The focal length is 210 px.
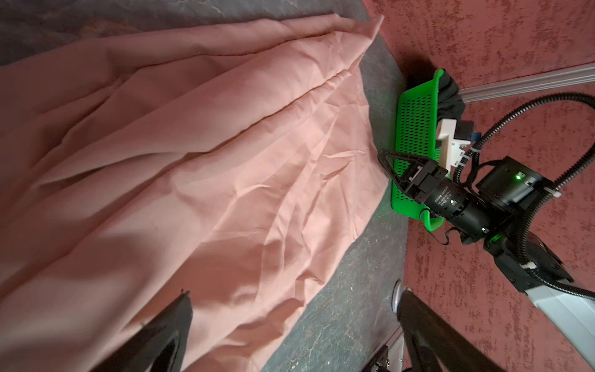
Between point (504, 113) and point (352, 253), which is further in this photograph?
point (504, 113)

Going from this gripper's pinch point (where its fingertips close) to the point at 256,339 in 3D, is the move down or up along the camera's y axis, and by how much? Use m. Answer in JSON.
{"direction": "down", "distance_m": 0.084}

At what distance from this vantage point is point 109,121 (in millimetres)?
130

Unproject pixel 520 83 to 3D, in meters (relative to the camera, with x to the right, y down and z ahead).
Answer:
(0.656, -0.276, 0.608)

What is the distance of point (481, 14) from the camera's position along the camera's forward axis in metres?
0.43

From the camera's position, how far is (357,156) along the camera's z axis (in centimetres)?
35.1

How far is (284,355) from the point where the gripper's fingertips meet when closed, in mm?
256

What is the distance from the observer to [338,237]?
0.29m

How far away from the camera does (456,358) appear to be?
0.06m

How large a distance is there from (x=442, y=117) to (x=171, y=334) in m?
0.71

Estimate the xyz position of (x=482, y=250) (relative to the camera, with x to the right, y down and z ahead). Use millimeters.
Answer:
(577, 190, 643)

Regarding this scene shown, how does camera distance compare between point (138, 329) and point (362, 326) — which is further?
point (362, 326)

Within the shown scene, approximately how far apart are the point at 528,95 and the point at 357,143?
662 millimetres

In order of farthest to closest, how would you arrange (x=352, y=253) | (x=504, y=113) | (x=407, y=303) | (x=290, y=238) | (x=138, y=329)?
(x=504, y=113), (x=352, y=253), (x=290, y=238), (x=138, y=329), (x=407, y=303)

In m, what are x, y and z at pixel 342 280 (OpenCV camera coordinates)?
(0.091, 0.171, 0.400)

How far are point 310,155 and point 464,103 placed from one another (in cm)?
65.5

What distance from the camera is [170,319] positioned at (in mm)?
79

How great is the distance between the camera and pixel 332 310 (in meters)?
0.38

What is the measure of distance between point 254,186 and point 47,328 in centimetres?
13.7

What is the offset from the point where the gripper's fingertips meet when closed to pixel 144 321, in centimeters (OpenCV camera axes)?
(-8.1, 1.8, 1.9)

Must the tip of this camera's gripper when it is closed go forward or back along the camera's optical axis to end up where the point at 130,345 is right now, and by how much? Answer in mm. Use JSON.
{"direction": "back", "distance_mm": 28}

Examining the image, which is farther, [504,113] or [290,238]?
[504,113]

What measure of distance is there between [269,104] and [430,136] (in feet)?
1.53

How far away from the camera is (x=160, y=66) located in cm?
15.5

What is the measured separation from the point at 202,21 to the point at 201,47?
2.8cm

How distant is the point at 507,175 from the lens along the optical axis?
30.4 centimetres

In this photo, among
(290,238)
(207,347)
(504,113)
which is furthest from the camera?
(504,113)
